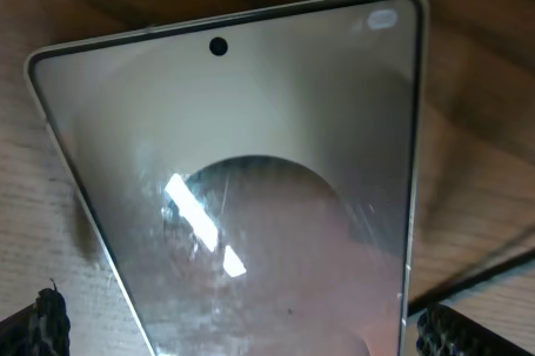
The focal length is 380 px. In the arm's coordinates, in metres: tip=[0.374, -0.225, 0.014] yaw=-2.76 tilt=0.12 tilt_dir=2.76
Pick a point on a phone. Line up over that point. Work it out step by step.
Phone: pixel (234, 119)
Spot straight below the gripper: (244, 280)
Error right in the picture ≈ -0.002 m
Error up in the picture ≈ 0.049 m
Picture right, in the arm's axes = (cos(yaw), sin(yaw)) = (cos(-2.76), sin(-2.76)) = (-0.928, -0.372)
Picture up, in the arm's axes = (-sin(yaw), cos(yaw)) = (0.372, -0.928)
Move = error right * picture right + error up * picture up = -0.002 * (-0.928, -0.372) + 0.049 * (0.372, -0.928) = (0.020, -0.045) m
Target = tip + move = (0.374, -0.225) + (0.020, -0.045) = (0.394, -0.270) m
Distance to move = sqrt(0.020^2 + (-0.045)^2) = 0.049 m
Already lined up (within 0.02 m)? 0.049 >= 0.02, so no
